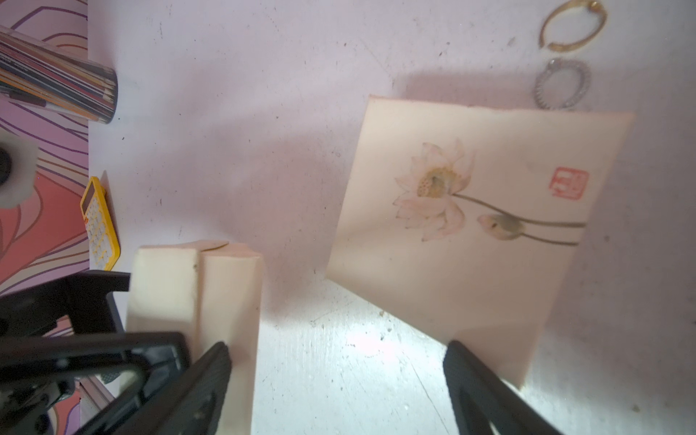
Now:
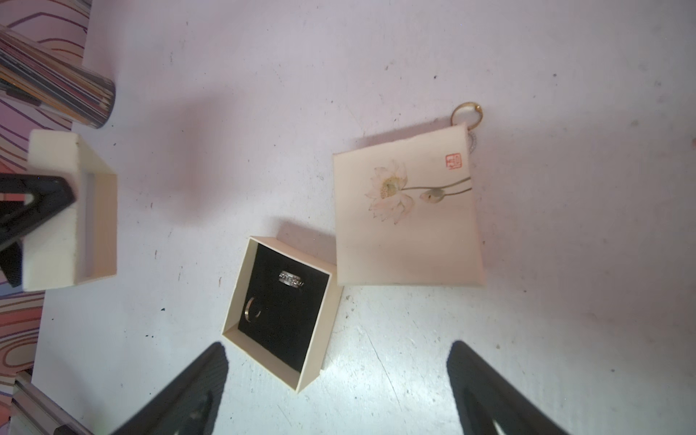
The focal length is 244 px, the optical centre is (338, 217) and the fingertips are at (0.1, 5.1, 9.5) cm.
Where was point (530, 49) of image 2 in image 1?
out of view
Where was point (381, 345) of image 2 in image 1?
[431, 380]
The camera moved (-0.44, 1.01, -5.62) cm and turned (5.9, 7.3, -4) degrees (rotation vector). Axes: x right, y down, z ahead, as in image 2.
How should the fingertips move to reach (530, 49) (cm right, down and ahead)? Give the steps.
Match in image 1: out of view, so can't triangulate
Depth ≈ 17.1 cm
Right of the camera ≈ 13.6 cm
Down from the camera ≈ -11.0 cm
Offset = (right, down, depth) - fingertips = (13.6, -11.0, 17.1) - (0.1, 5.1, 9.5) = (13.5, -16.1, 7.6) cm
Between the fingers? no
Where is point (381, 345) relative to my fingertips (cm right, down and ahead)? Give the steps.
Match in image 1: (431, 380)
Lens distortion: small
Without the rotation = (431, 380) rotated by (-5.9, -7.3, 4) degrees = (390, 417)
Disparity in y = 417 - 345 = 72 px
Pixels from centre = 417 - 217 = 200 px
Depth = (focal length * move down - pixels from centre * move ahead) / disparity = (244 * 1.01 - 200 * (-5.62)) / 72 = (246.44 - (-1124)) / 72 = 1370.44 / 72 = 19.0 cm
Right of the camera ≈ 3.4 cm
Down from the camera ≈ 9.3 cm
Offset = (right, down, depth) - fingertips = (3.4, 9.3, 19.0) - (0.1, 5.1, 9.5) = (3.3, 4.2, 9.5) cm
Between the fingers? no
